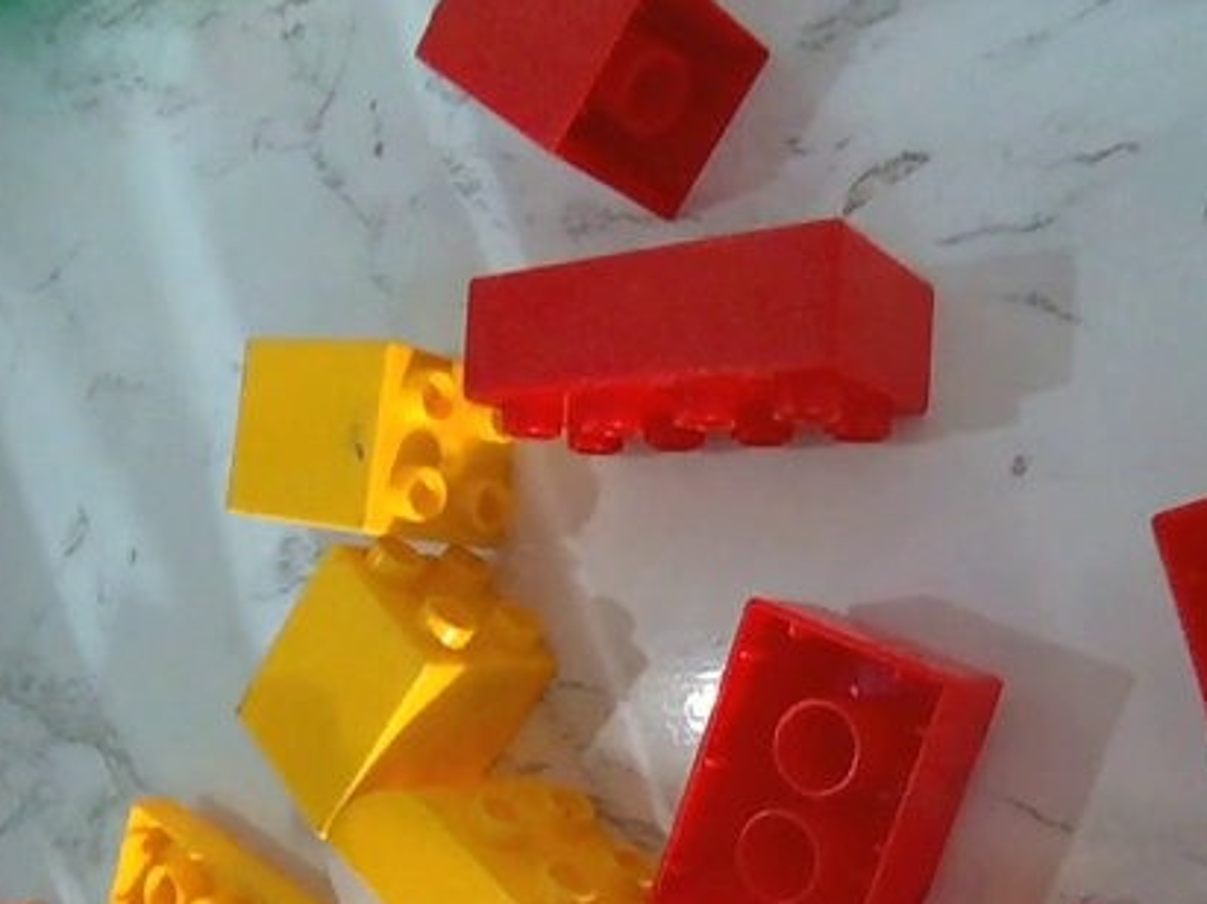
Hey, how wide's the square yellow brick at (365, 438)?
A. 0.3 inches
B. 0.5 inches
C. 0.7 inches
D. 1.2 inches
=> D
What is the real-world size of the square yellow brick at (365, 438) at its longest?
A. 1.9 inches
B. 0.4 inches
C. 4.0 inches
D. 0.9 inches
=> A
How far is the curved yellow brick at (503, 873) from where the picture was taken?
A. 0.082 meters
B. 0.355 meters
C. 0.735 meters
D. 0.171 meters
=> D
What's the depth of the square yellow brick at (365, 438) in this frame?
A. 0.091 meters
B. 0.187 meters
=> B
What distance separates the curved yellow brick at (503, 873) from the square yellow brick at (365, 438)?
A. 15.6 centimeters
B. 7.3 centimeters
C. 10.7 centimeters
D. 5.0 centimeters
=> B
